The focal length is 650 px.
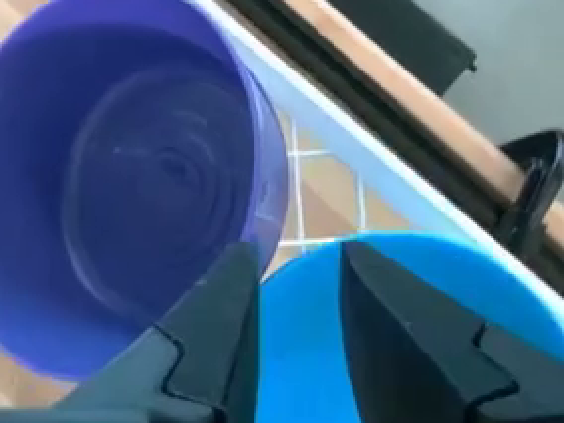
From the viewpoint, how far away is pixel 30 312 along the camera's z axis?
0.217 m

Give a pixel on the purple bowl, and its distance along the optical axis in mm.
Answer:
(106, 171), 244 mm

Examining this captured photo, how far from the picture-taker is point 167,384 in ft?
0.205

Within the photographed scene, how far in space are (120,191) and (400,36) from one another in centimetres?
60.8

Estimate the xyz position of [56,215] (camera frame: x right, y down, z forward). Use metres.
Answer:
(-0.085, 0.001, 0.242)

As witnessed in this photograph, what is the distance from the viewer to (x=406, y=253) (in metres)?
0.208

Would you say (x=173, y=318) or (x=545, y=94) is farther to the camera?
(x=545, y=94)

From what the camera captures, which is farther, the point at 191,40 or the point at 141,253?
the point at 141,253

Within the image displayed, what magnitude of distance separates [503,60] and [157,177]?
1.165 m

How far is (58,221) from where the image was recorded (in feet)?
0.794

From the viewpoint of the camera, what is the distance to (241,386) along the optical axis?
7.7cm

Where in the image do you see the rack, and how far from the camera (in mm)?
(316, 177), 404 mm

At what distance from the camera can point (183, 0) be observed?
0.633 ft

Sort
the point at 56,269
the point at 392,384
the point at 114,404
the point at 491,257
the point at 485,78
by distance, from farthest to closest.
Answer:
the point at 485,78 → the point at 56,269 → the point at 491,257 → the point at 392,384 → the point at 114,404

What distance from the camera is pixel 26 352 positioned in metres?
0.199

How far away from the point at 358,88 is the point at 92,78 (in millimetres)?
199

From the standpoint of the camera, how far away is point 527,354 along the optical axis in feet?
0.234

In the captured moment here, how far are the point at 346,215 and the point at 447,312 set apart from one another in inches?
12.72

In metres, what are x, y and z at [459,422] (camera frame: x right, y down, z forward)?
(0.017, 0.021, 0.066)
